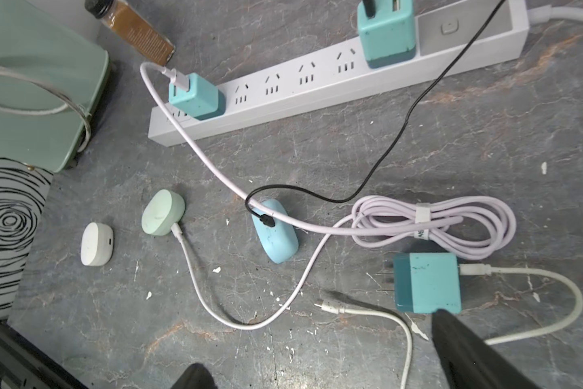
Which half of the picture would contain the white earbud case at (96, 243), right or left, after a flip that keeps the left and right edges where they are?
Left.
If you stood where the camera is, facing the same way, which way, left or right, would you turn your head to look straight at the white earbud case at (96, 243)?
Left.
